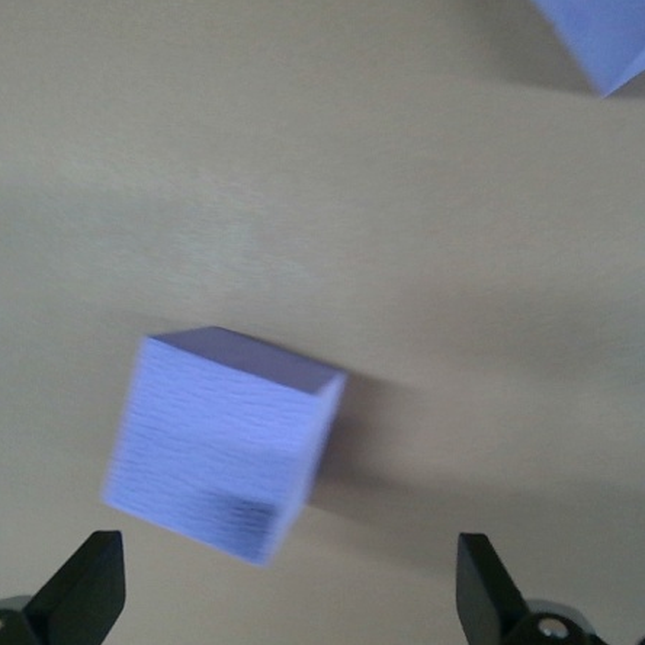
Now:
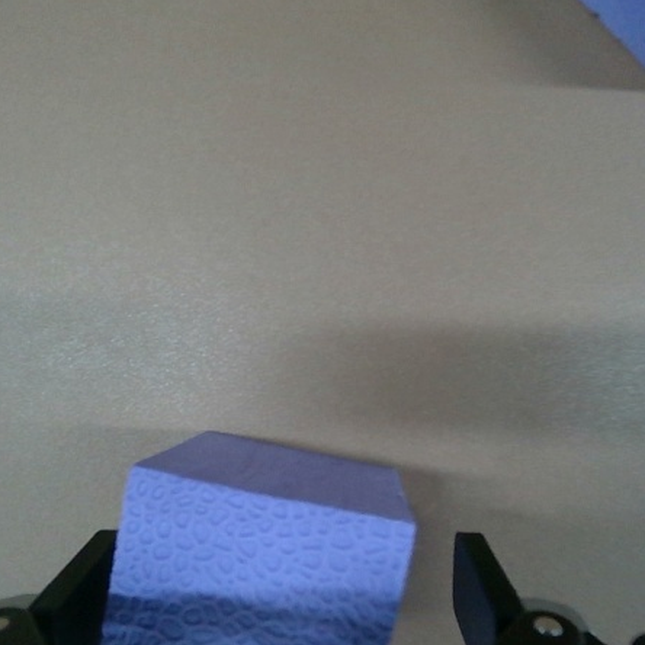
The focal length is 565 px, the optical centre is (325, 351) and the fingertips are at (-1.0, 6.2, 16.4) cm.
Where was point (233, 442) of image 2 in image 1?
[228, 335]
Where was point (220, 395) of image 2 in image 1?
[224, 300]
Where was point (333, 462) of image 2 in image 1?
[296, 359]
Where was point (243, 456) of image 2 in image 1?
[231, 344]
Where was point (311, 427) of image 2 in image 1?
[289, 334]
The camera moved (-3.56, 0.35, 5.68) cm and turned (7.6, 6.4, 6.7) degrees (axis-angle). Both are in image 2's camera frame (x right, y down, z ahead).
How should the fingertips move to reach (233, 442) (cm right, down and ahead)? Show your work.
Match in image 1: (228, 335)
Lens distortion: small
Without the rotation = (228, 335) rotated by (-7.6, -6.4, -6.7) degrees = (164, 426)
Shift in x = 164 - 233 = -69 px
Pixels from centre = 164 - 325 = -161 px
Depth = (focal length * move right - pixels from centre * move ahead) / shift = (565 * (-3.56) - (-161) * 5.68) / (-69) = (-2011.4 - (-914.48)) / (-69) = -1096.92 / (-69) = 15.9 cm
Right of the camera = (x - centre x) * depth / focal length = (233 - 325) * 15.9 / 565 = -2.6 cm
Down from the camera = (y - centre y) * depth / focal length = (442 - 351) * 15.9 / 565 = 2.6 cm
From the fingertips = (right, down, depth) - fingertips = (-2.6, 2.6, 15.9) - (-1.0, 6.2, 16.4) = (-1.6, -3.6, -0.5) cm
Between the fingers? no
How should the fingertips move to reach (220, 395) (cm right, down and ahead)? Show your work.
Match in image 1: (224, 300)
Lens distortion: small
Without the rotation = (224, 300) rotated by (-7.6, -6.4, -6.7) degrees = (157, 391)
Shift in x = 157 - 220 = -63 px
Pixels from centre = 157 - 325 = -168 px
Depth = (focal length * move right - pixels from centre * move ahead) / shift = (565 * (-3.56) - (-168) * 5.68) / (-63) = (-2011.4 - (-954.24)) / (-63) = -1057.16 / (-63) = 16.8 cm
Right of the camera = (x - centre x) * depth / focal length = (220 - 325) * 16.8 / 565 = -3.1 cm
Down from the camera = (y - centre y) * depth / focal length = (395 - 351) * 16.8 / 565 = 1.3 cm
From the fingertips = (right, down, depth) - fingertips = (-3.1, 1.3, 16.8) - (-1.0, 6.2, 16.4) = (-2.1, -4.9, 0.4) cm
Between the fingers? no
